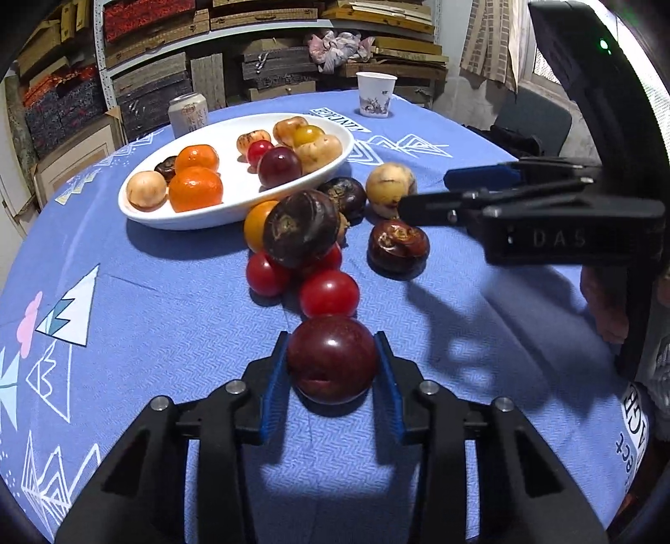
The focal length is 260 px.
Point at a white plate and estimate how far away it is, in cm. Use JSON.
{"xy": [238, 206], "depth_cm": 15.7}
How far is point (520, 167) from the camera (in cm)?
12.5
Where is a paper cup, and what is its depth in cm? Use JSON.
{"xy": [375, 87], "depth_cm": 35.4}
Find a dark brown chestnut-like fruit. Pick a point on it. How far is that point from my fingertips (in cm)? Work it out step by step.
Where the fingertips would meet: at (330, 343), depth ~ 13.1 cm
Dark brown chestnut-like fruit: at (301, 229), depth ~ 11.9 cm
Forward = object depth - fingertip depth = 11.9 - 13.1 = -1.2 cm
Right of the fingertips ~ -1.4 cm
Down from the fingertips ~ -5.7 cm
Distance = sqrt(forward**2 + right**2 + down**2) = sqrt((-1.2)**2 + (-1.4)**2 + (-5.7)**2) = 6.0 cm
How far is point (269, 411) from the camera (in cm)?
7.0
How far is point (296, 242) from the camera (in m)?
0.12
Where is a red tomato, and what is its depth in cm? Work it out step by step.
Position in the image: (331, 291)
Opposite edges: (299, 294), (359, 292)
Span in the image = sqrt((359 - 299)**2 + (294 - 292)**2) = 60 px
Real span ~ 3.1 cm
Depth = focal length * real span / span in the image = 260 * 3.1 / 60 = 13.4 cm
